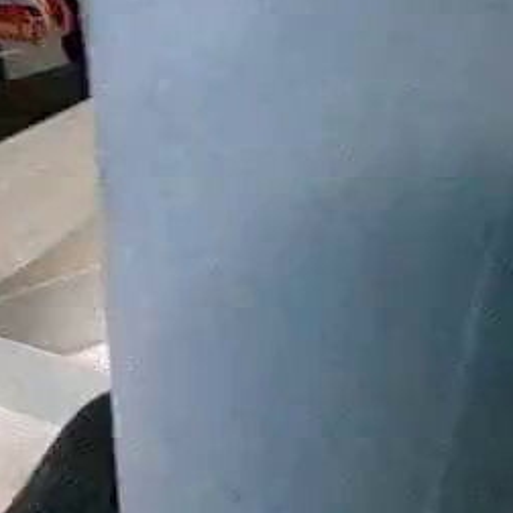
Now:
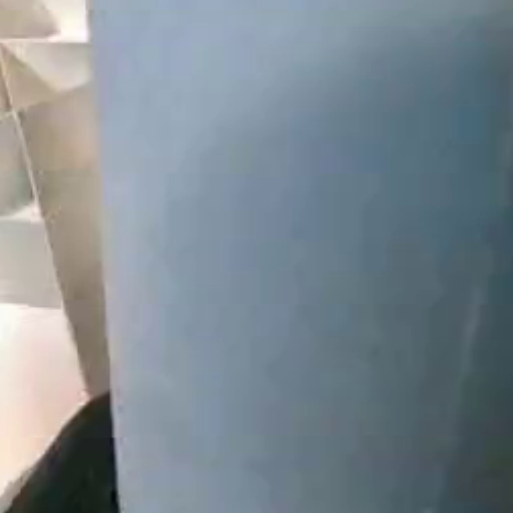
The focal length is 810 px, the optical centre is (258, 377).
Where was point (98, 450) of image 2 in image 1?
on the gripper
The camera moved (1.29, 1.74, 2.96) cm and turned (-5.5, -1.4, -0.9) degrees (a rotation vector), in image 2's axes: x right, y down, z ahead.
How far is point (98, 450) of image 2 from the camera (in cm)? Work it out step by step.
Match in image 1: it moves with the camera, so can't triangulate
Depth by eye ≈ 8.2 cm
